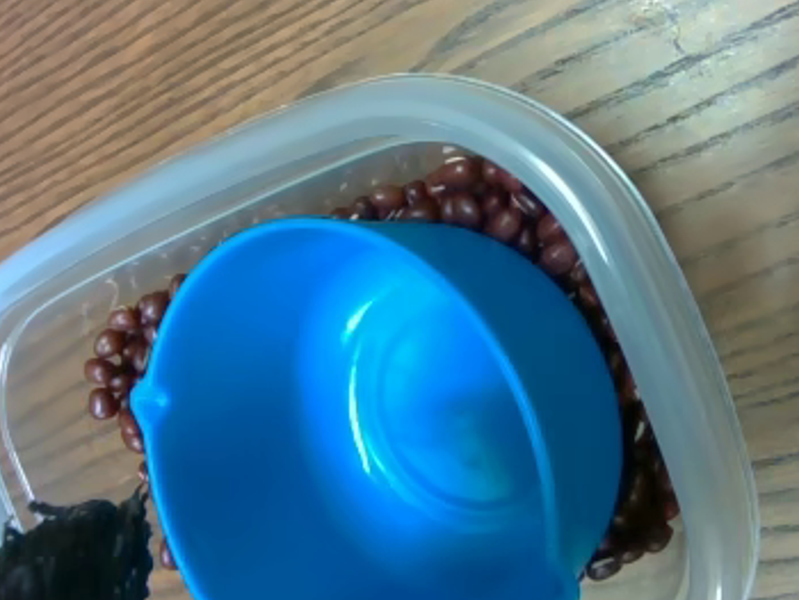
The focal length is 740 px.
Input: What's the distance from the claw tips to the blue scoop located at (373, 398)? I need it in cm. Just the number.
Output: 8.0
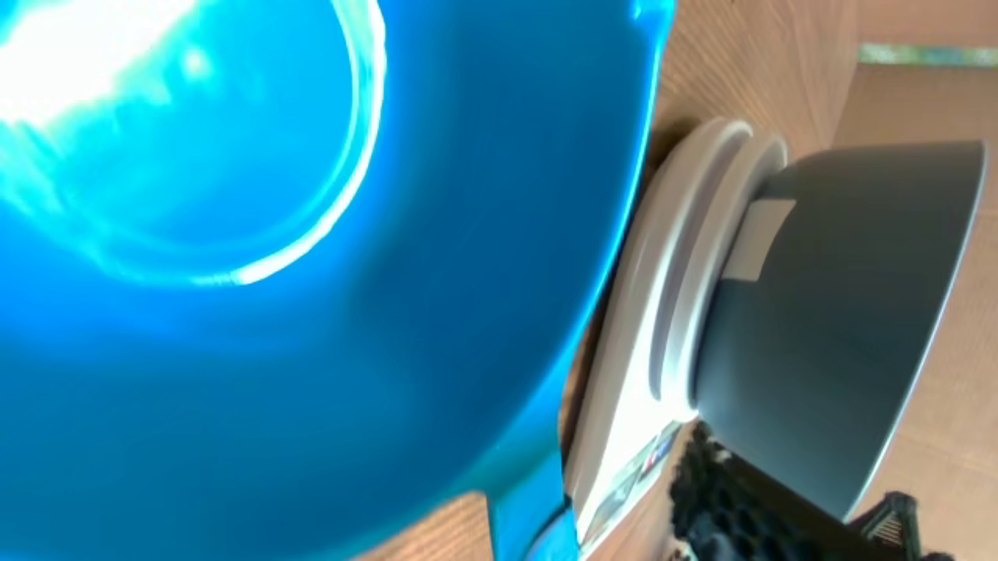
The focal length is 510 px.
Input: What's the distance from the claw tips to the blue scoop located at (320, 178)? I need it in cm. Just the number.
Output: 6.1
